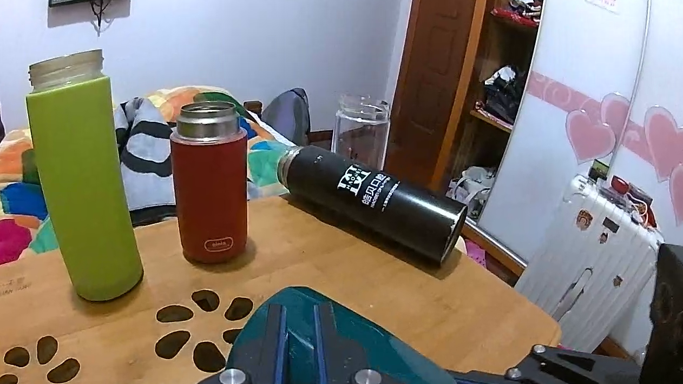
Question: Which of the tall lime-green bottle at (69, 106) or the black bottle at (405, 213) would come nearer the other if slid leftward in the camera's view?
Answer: the black bottle

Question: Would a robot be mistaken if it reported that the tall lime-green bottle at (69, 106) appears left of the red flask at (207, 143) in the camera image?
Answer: no

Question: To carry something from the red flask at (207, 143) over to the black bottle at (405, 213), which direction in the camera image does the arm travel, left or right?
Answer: right

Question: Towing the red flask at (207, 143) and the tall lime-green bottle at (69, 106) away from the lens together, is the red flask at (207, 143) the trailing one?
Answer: no

